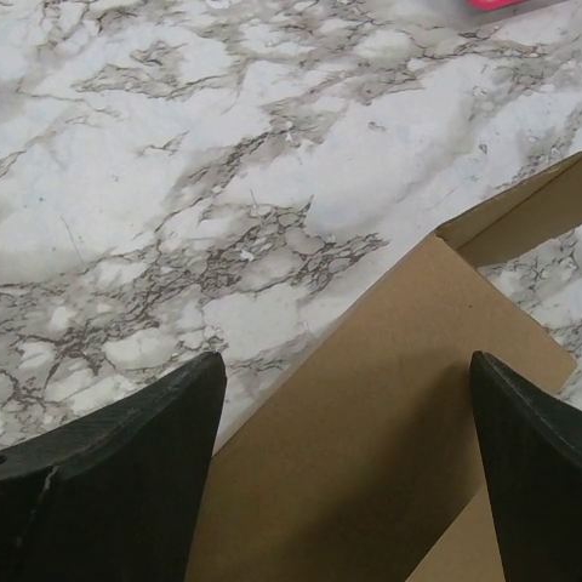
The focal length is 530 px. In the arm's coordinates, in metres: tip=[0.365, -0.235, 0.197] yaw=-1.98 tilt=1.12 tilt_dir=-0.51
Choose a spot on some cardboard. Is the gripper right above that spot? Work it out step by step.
Cardboard: pixel (342, 494)
Where the gripper would land: (345, 363)
Offset right in the picture: about -0.001 m
Offset up in the picture: about -0.034 m
Picture right, in the arm's axes = (cos(yaw), sin(yaw)) = (cos(-1.98), sin(-1.98)) = (-0.398, -0.917)
Picture up, in the arm's axes = (-sin(yaw), cos(yaw)) = (0.917, -0.398)
Move = offset right * picture right + offset up * picture up = -0.001 * (-0.398, -0.917) + (-0.034) * (0.917, -0.398) = (-0.031, 0.014) m
New position = tip + move = (0.365, -0.235) + (-0.031, 0.014) = (0.334, -0.221) m
Distance to move = sqrt((-0.031)^2 + 0.014^2) = 0.034 m
Lined up (within 0.02 m)? 0.034 >= 0.02, so no
